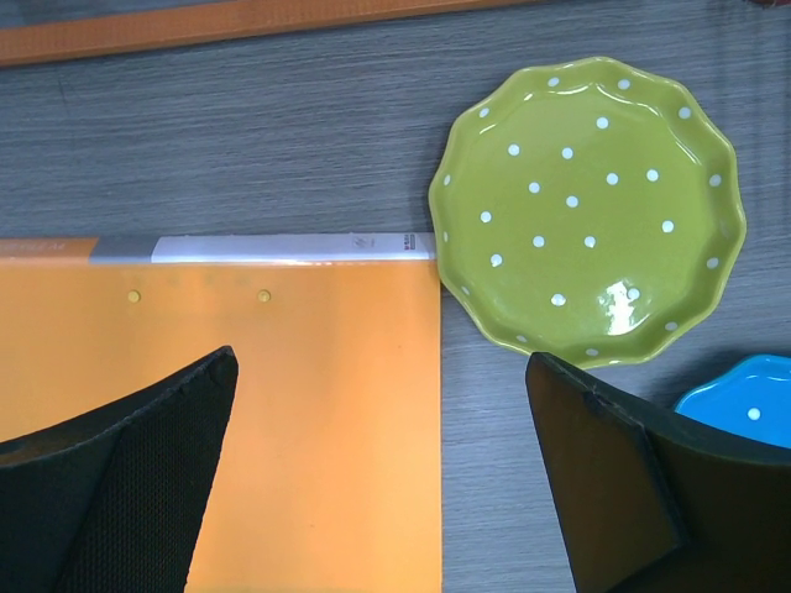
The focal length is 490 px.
The real width of the lime green plate is roughly 7.4 in.
